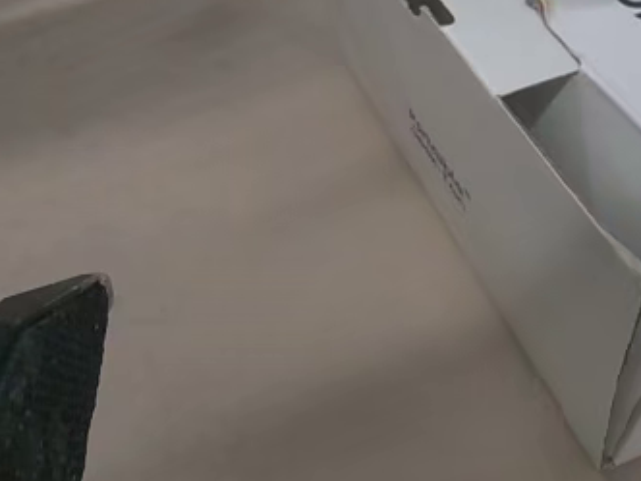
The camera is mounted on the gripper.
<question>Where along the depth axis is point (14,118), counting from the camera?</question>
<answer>240 mm.</answer>
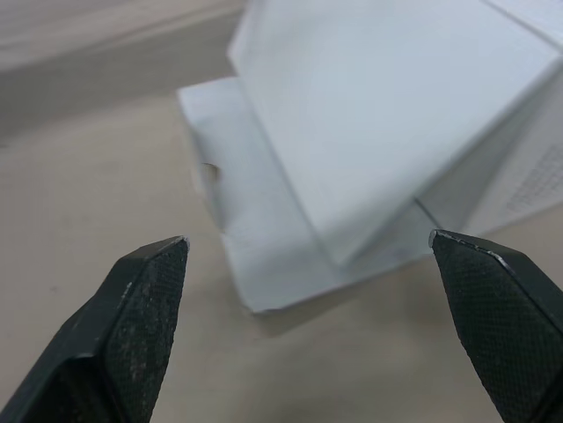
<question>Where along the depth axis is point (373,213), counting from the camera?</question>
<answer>115 mm.</answer>
